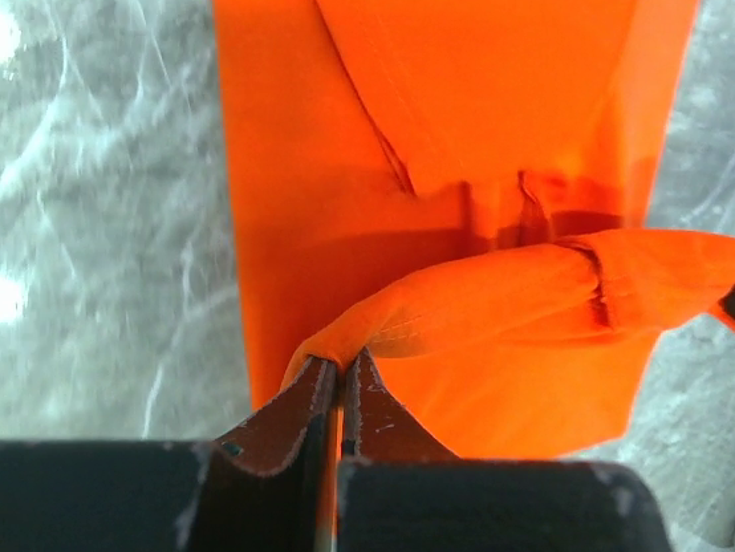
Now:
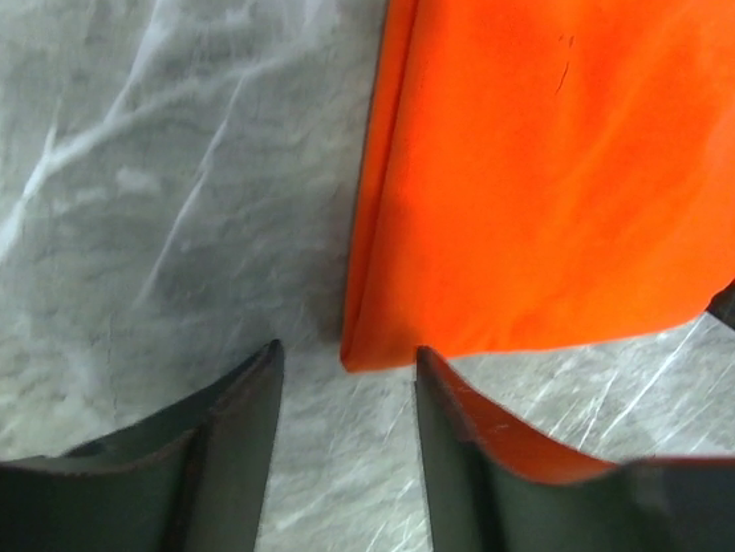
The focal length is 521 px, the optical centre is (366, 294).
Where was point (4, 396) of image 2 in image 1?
out of view
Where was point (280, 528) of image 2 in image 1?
out of view
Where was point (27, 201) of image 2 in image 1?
out of view
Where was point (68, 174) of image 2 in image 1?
out of view
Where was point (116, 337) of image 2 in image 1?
out of view
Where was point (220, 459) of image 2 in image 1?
on the gripper
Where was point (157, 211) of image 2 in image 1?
out of view
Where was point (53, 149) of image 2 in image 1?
out of view
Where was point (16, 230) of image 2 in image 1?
out of view
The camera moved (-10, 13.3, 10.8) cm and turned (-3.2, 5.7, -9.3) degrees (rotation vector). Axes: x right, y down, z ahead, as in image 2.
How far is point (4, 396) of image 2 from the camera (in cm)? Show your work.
Same point in image 1: out of view, so can't triangulate
Depth ≈ 12.2 cm
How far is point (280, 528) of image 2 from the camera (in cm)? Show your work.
Same point in image 1: out of view, so can't triangulate
Depth ≈ 19.3 cm
